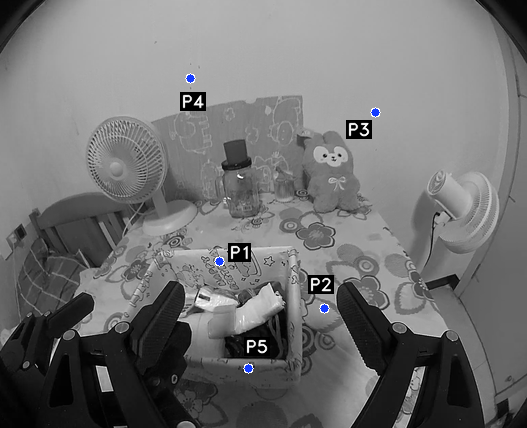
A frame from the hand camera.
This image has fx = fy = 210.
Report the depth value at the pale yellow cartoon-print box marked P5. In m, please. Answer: 0.13 metres.
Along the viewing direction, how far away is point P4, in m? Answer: 0.46 metres.
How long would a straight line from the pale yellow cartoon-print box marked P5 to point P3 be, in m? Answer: 0.66 metres.
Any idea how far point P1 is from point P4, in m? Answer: 0.50 metres.
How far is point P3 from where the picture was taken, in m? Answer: 0.50 metres.
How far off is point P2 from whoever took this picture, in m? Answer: 0.27 metres.
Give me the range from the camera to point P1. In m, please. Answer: 0.27 metres.
